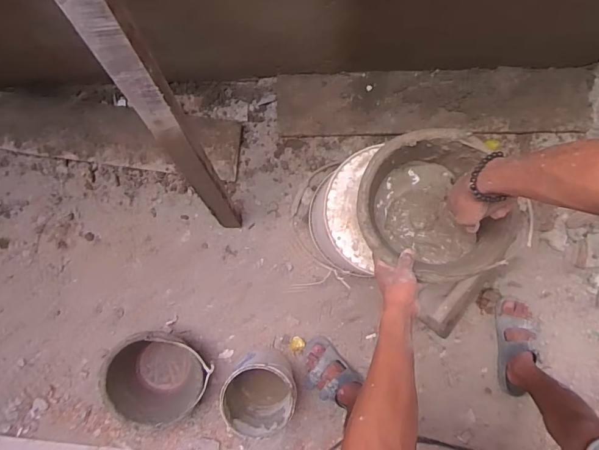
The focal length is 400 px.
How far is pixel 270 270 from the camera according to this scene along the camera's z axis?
44.50 inches

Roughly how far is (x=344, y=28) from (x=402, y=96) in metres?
0.25

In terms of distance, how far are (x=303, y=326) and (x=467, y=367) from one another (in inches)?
18.45

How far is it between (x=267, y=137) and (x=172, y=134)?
0.51m

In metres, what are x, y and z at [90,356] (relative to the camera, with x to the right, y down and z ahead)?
(-0.584, 0.367, 1.114)

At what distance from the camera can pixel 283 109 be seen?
1.11m

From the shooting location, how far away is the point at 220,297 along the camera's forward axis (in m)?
1.14

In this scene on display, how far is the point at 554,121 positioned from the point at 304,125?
2.252 ft

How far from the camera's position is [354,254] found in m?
0.80

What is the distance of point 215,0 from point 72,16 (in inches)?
18.95

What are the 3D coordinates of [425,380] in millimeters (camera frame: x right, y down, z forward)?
(351, 432, 1112)

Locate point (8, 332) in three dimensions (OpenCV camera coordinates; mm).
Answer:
(-822, 302, 1127)

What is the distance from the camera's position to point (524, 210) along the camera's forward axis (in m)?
1.10

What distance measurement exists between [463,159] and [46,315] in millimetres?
1148

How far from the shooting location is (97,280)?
3.721ft

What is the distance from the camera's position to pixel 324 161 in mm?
1136

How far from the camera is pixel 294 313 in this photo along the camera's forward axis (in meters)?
1.13

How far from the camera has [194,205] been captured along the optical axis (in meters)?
1.15
